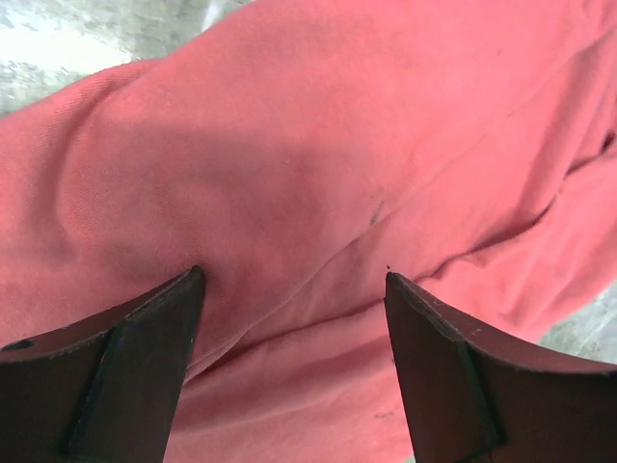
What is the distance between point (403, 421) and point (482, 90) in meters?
0.188

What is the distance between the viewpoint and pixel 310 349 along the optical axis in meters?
0.177

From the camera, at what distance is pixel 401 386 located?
0.124 metres

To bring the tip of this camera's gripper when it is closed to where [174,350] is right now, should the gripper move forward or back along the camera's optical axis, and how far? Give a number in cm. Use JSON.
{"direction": "back", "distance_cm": 2.9}

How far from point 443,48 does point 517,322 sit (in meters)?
0.166

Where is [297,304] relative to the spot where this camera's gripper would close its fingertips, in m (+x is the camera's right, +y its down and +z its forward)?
(0.001, 0.015, 0.024)

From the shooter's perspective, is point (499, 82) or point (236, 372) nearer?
point (236, 372)

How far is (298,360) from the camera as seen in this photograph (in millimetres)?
176

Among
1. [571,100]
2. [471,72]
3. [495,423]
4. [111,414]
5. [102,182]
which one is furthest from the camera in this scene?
[571,100]

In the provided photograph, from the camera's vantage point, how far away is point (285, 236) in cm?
15.9

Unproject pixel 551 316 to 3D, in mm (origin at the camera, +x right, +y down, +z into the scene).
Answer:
(164, 56, 250)

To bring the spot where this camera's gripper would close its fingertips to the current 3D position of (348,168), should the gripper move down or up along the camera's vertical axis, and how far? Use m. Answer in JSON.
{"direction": "up", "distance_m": 0.046}

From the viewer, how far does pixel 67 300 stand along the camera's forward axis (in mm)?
129

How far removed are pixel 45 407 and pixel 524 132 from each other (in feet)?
0.788

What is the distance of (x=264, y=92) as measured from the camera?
0.143m

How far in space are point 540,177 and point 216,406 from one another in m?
0.214

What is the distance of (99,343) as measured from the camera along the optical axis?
0.258ft

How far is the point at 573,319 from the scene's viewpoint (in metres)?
0.282

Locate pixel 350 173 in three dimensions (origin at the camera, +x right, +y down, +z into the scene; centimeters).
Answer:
(1.9, -2.7, 16.6)

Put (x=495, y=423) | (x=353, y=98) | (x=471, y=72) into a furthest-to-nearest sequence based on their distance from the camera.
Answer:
(x=471, y=72)
(x=353, y=98)
(x=495, y=423)

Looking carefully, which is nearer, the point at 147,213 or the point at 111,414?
the point at 111,414

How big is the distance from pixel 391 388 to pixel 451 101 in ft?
0.504

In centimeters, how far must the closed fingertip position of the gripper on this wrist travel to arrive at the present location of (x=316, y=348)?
4.8

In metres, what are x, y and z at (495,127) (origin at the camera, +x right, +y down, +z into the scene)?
(0.101, -0.057, 0.202)

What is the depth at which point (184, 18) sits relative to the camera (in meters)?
0.129

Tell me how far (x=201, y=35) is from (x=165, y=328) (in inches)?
3.92

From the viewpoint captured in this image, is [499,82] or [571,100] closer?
[499,82]
